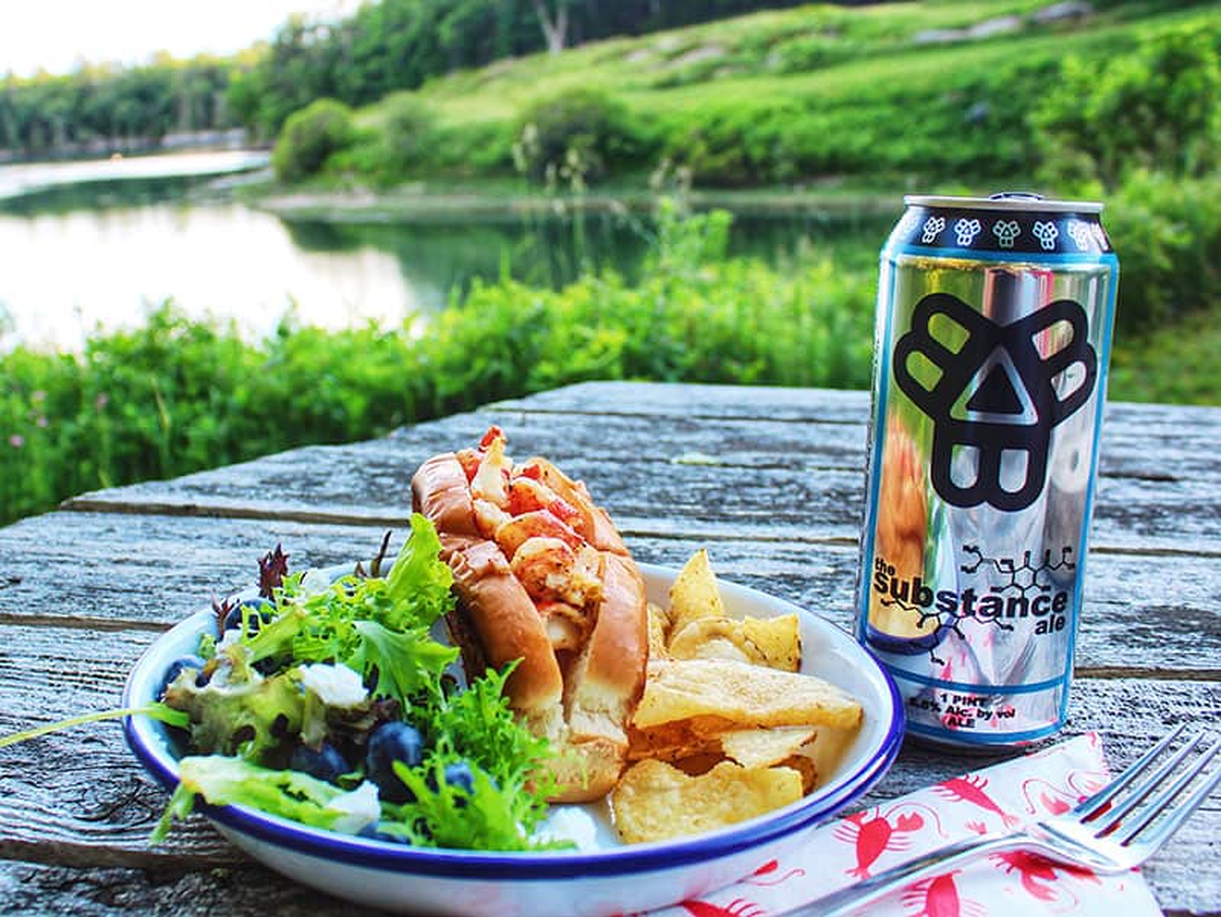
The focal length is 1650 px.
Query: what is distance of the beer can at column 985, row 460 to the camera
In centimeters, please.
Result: 45.5 cm
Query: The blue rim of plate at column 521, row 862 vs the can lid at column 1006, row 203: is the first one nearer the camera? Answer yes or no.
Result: yes
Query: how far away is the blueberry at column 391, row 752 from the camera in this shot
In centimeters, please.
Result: 39.3 cm
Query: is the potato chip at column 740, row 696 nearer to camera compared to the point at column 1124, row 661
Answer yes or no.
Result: yes
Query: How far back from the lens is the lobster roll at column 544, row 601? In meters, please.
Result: 0.449 m
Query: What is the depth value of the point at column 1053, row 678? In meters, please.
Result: 0.471 m
